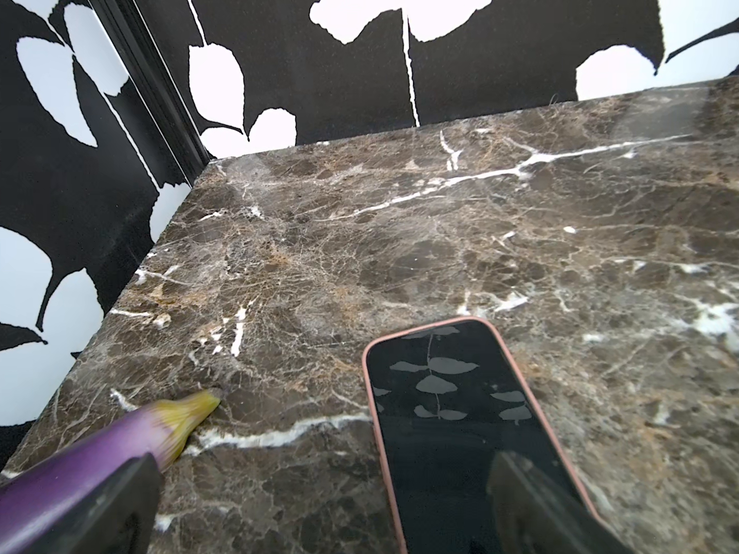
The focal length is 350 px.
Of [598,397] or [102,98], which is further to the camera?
[102,98]

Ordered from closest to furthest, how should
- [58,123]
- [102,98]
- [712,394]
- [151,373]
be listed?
1. [712,394]
2. [151,373]
3. [58,123]
4. [102,98]

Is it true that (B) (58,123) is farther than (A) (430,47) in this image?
No

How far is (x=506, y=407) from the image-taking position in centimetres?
17.9

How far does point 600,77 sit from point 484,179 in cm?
17.7

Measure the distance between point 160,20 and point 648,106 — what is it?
19.23 inches

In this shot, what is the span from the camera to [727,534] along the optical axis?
0.144m

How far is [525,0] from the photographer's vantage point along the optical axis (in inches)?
13.12

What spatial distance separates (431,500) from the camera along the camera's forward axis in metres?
0.157

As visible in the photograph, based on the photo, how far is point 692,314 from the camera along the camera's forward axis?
0.665ft

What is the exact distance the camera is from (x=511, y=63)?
1.204 feet

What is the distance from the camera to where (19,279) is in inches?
9.68

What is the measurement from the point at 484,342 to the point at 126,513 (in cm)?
17.7

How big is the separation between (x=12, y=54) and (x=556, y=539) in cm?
43.9

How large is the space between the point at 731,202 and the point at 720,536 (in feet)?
0.642

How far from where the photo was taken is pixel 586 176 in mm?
288

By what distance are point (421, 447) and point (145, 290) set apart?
0.825 ft

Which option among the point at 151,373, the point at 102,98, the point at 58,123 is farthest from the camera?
the point at 102,98

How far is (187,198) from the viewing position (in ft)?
1.214

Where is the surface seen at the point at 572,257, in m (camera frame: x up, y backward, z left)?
(0.011, -0.238, -0.125)

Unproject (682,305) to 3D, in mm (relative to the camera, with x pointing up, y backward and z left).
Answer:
(-14, -207, -162)

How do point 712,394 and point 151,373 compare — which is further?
point 151,373

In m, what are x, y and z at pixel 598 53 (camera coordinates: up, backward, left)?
(0.197, -0.358, -0.212)
